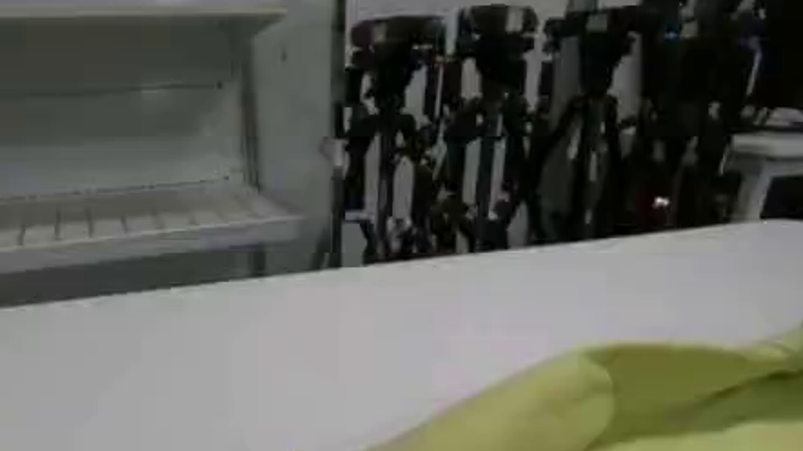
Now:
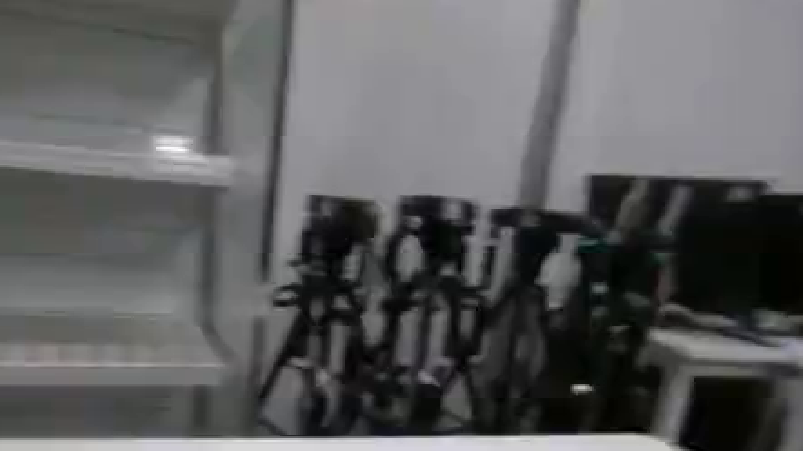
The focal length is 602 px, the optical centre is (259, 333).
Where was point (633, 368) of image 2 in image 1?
[716, 173]
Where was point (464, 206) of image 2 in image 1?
[524, 15]
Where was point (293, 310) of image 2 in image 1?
[345, 159]
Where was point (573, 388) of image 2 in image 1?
[655, 201]
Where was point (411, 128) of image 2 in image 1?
out of view
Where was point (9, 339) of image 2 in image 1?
[62, 220]
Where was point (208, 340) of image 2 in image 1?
[265, 199]
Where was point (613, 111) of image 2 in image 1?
out of view
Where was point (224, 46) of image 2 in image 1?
out of view
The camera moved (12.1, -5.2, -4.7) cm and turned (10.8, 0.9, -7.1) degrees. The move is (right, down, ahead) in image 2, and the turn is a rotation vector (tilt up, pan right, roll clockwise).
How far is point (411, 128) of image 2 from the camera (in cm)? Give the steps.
Same point in image 1: out of view, so can't triangulate
Depth by eye ≈ 172.2 cm
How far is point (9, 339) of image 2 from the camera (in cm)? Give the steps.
Same point in image 1: (62, 220)
Lens distortion: small
With the camera's turn undone = (62, 220) rotated by (-10.8, -0.9, 7.1) degrees = (64, 311)
Disparity in x = 64 − 9 = 55 px
Pixels from centre = 64 − 259 = -195 px
Depth = (focal length × move right − pixels from centre × move ahead) / disparity = (602 × 12.1 − (-195) × (-4.7)) / 55 = (7284.2 − 916.5) / 55 = 6367.7 / 55 = 115.8 cm
